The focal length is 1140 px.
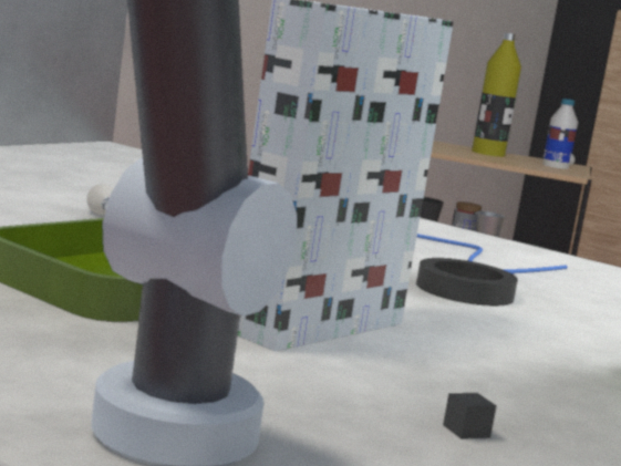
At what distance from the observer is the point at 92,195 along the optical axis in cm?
133.7

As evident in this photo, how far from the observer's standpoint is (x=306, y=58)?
895 mm

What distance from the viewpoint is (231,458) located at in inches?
27.33

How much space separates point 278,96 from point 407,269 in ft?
0.772

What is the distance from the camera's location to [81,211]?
1.355m

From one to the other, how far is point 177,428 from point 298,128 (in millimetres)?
314

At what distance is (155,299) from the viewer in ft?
2.258

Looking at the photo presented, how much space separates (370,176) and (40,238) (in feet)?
1.108

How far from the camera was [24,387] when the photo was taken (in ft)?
2.535

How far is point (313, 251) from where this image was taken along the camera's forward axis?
944mm

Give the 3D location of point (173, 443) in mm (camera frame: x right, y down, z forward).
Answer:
(-82, 125, 674)

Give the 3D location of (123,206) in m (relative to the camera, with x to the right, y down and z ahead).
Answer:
(-0.113, -0.016, 0.683)

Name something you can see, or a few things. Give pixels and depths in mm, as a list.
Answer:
- bulb [99,198]: 1332 mm

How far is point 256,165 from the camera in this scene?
3.070 feet
